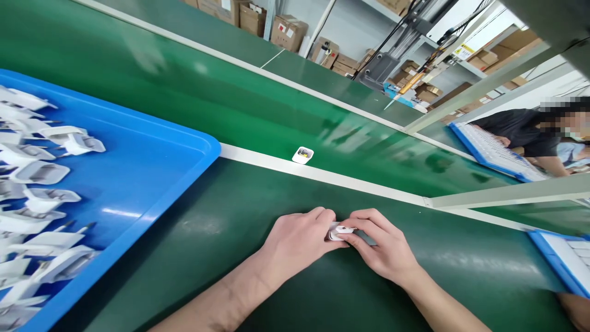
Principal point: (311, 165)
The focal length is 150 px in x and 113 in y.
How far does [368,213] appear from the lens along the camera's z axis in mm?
238

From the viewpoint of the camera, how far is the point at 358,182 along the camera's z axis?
37.7 cm

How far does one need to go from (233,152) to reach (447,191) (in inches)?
80.99

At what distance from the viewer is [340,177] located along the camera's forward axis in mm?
366

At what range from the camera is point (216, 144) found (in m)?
0.256

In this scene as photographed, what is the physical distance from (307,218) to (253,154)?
8.04 inches

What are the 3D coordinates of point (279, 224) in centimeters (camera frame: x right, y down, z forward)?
(-4.9, 11.9, 22.8)

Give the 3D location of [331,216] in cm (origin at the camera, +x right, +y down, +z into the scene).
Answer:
(3.0, 10.4, 23.0)

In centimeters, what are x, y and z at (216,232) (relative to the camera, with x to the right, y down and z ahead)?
(-14.1, 13.1, 22.1)

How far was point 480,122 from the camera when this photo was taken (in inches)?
48.32

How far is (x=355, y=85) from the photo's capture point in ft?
2.996

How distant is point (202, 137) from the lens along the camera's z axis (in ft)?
0.831

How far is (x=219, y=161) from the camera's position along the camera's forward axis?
0.938ft

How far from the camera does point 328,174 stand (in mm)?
356
